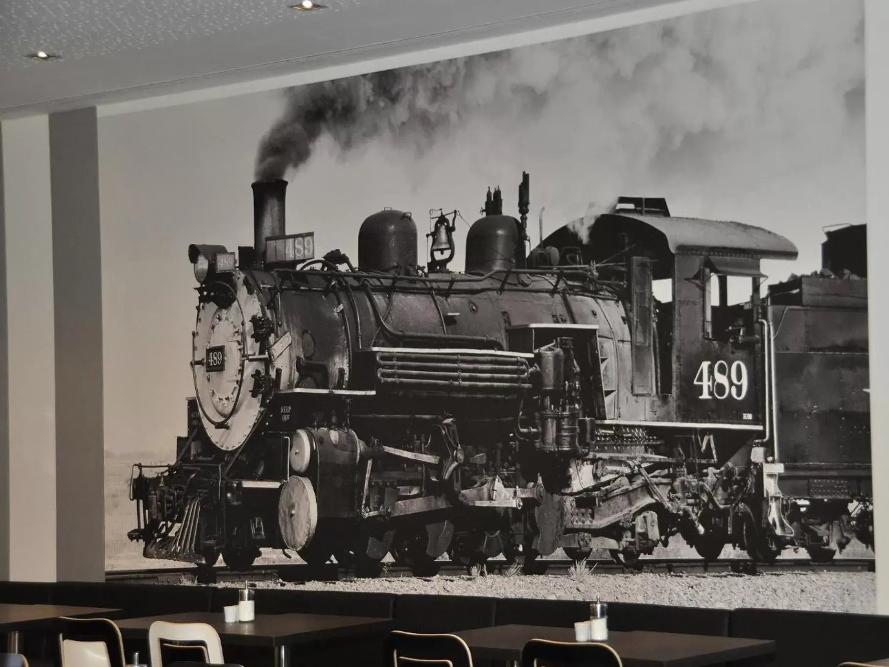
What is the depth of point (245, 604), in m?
5.914
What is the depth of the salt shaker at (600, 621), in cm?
503.1
